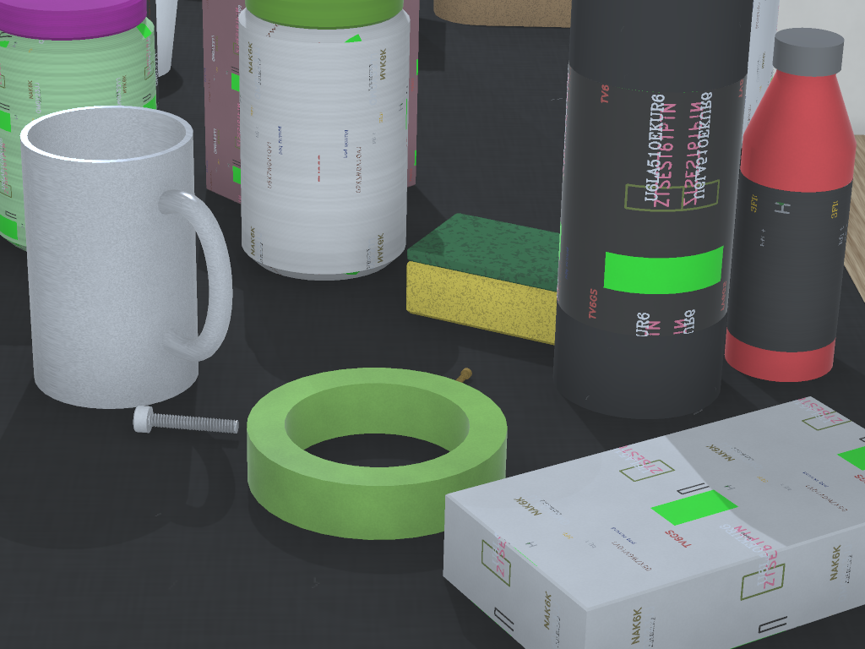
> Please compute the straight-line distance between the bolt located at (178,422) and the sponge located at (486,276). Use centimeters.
17.7 centimeters
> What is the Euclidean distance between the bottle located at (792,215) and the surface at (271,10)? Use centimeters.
26.7 centimeters
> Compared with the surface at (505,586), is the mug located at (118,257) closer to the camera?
No
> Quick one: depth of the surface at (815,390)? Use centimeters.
99.1 centimeters
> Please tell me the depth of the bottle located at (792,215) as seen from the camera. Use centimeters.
96.5 centimeters
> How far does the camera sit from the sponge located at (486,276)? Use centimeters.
103.0 centimeters
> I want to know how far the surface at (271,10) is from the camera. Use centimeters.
104.1 centimeters
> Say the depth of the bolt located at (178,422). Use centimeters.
93.3 centimeters
